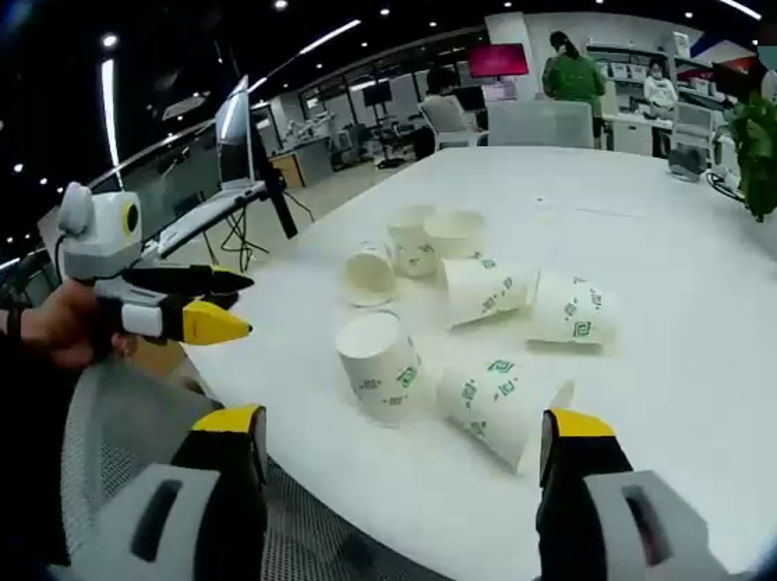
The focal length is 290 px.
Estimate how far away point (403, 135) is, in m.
4.215
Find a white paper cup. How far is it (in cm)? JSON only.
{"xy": [380, 358], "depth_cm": 19.5}
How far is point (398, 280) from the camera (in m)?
0.411
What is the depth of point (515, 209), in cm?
53.1
